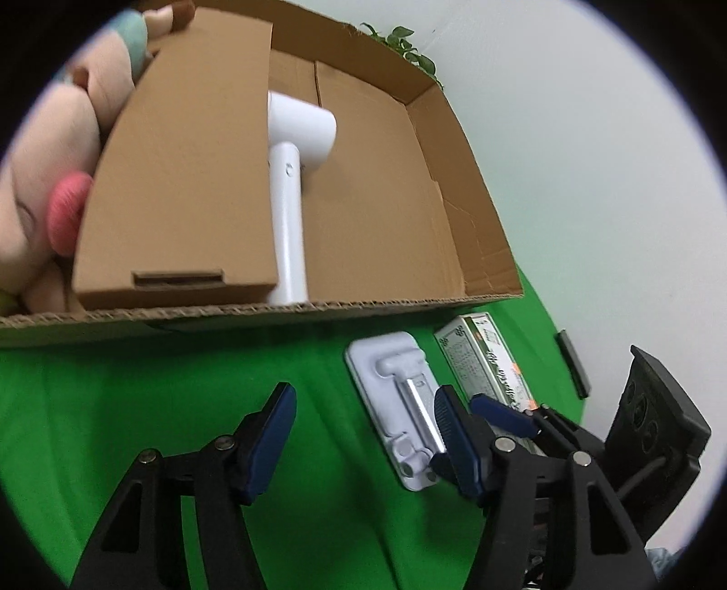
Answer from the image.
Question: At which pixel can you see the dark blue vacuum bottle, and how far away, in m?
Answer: I can't find the dark blue vacuum bottle in this picture.

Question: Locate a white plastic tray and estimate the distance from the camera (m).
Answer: [391, 386], 0.180 m

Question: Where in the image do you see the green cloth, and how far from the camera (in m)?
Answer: [159, 386], 0.107 m

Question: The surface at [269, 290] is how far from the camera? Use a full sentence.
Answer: The surface at [269, 290] lies at roughly 0.104 m from the camera.

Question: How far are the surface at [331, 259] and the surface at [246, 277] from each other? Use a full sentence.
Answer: Measured point to point, the surface at [331, 259] and the surface at [246, 277] are 0.114 m apart.

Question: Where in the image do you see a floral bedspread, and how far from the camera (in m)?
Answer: The camera can't see the floral bedspread from here.

